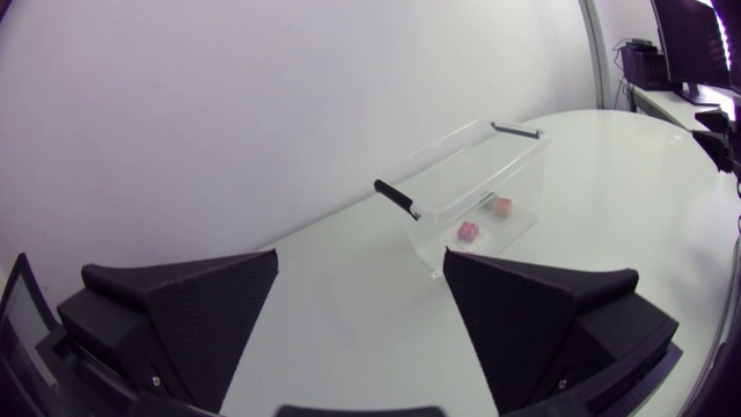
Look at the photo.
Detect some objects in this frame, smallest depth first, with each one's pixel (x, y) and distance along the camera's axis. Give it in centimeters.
1. clear plastic storage bin: [476, 188]; 29.6 cm
2. pink cube: [467, 232]; 35.7 cm
3. pink cube: [501, 206]; 36.1 cm

